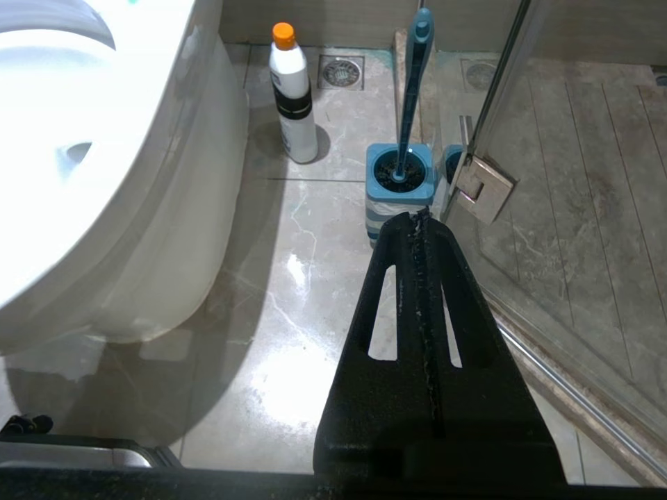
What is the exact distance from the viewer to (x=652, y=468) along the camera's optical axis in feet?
1.833

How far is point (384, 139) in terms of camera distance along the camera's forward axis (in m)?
0.874

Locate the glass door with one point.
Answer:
(618, 174)

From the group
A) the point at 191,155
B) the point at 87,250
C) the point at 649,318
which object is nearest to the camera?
the point at 87,250

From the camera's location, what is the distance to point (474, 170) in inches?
18.48

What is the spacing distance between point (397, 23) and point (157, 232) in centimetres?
68.8

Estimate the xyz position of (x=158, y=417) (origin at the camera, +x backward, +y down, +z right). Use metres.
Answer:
(-0.667, 0.244, -0.255)

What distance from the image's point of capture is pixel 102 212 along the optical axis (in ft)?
1.223

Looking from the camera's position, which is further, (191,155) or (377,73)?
(377,73)

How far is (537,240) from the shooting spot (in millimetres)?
478

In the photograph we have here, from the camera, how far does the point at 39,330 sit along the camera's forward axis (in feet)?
1.308

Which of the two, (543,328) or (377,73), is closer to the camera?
(543,328)

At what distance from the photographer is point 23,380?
0.698m

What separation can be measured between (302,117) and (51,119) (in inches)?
13.61

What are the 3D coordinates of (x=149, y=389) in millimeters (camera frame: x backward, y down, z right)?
(-685, 208, -274)

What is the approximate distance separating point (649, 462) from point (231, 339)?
622 millimetres

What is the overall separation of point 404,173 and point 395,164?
0.077 ft

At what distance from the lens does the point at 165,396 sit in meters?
0.679
